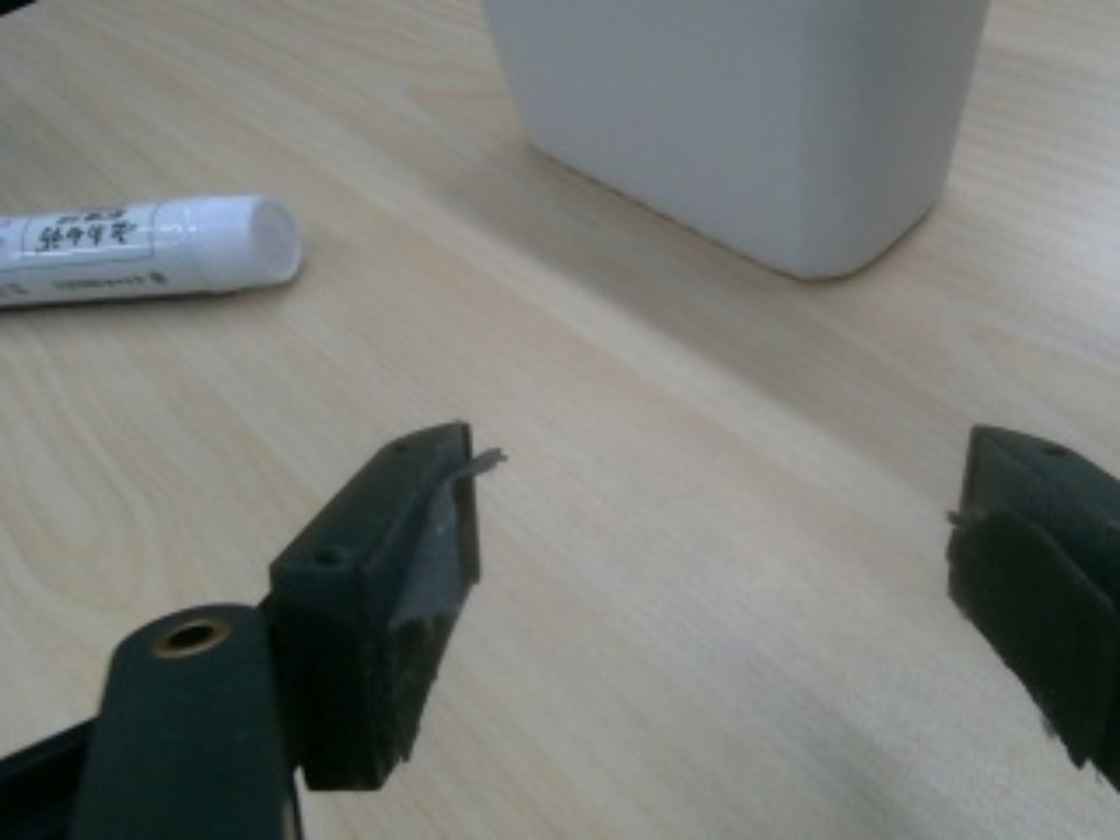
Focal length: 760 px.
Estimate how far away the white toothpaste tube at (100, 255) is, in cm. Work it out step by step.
True span ≈ 2.8 cm
Endpoints: (97, 207), (104, 298)
Span in the image = √((104 − 97)² + (298 − 207)²) = 91 px
Depth = focal length × true span ÷ span in the image = 760 × 2.8 ÷ 91 = 23.4 cm
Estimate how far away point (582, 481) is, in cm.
18.8
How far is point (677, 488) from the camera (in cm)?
18.4
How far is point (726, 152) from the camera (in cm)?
19.9
